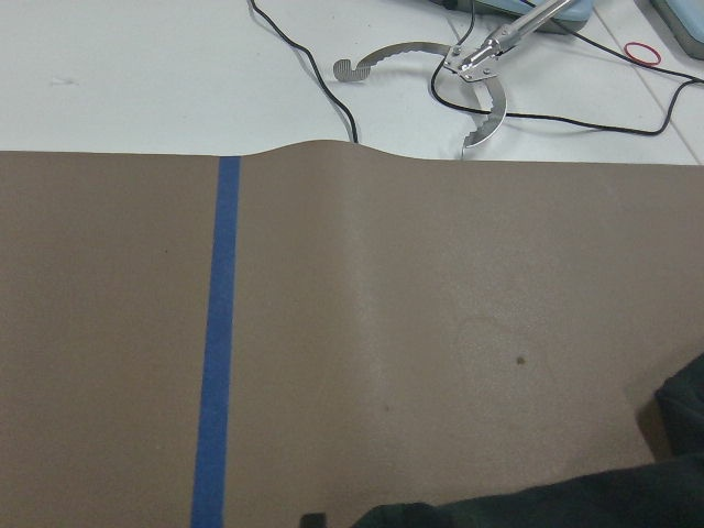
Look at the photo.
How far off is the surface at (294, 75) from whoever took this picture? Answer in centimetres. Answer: I'd estimate 47.6cm.
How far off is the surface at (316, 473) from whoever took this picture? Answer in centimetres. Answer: I'd estimate 17.4cm.
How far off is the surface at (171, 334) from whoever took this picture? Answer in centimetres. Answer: I'd estimate 19.8cm.
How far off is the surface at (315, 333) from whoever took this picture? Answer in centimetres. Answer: I'd estimate 20.4cm.
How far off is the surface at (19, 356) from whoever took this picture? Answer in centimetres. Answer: I'd estimate 18.6cm.
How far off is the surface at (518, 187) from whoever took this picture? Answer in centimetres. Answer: I'd estimate 26.6cm.
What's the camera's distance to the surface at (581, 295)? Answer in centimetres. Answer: It's about 23.1cm away.
